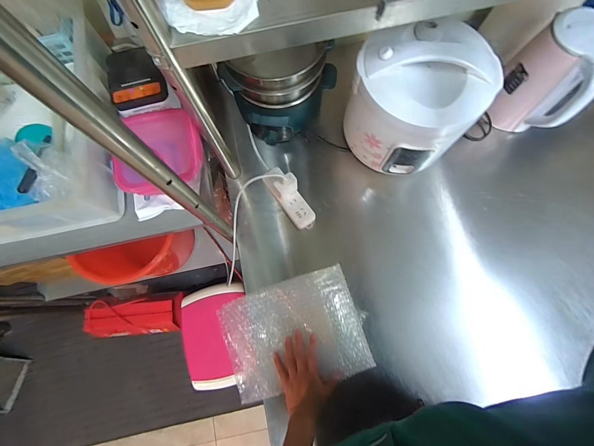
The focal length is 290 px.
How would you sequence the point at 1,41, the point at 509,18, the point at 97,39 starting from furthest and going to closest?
the point at 509,18 → the point at 97,39 → the point at 1,41

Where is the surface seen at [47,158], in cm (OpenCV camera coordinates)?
(-38.8, -10.0, 44.5)

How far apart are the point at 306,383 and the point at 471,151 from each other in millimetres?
840

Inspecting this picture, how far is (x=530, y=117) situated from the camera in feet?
2.284

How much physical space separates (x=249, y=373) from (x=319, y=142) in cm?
57.7

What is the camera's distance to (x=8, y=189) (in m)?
0.443

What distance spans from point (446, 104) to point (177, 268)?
92.8 cm

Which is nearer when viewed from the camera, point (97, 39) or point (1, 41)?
point (1, 41)

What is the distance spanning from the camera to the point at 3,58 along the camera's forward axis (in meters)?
0.173

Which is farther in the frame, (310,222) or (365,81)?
(310,222)

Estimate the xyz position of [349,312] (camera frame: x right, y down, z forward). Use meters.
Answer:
(0.116, 0.196, 0.627)

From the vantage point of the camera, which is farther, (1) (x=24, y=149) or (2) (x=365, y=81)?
(2) (x=365, y=81)

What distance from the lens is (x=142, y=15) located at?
1.042ft

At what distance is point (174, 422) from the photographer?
4.367 feet

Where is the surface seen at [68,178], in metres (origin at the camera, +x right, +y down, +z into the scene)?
(-0.343, -0.067, 0.430)

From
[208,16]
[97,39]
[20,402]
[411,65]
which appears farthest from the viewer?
[20,402]

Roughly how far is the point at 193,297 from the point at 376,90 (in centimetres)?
88.6

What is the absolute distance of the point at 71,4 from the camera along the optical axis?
503 mm

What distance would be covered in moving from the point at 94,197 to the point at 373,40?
582 millimetres

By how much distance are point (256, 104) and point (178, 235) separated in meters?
0.558

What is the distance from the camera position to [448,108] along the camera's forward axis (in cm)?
51.6

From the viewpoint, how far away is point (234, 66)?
1.863ft

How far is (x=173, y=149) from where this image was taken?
57.1 centimetres
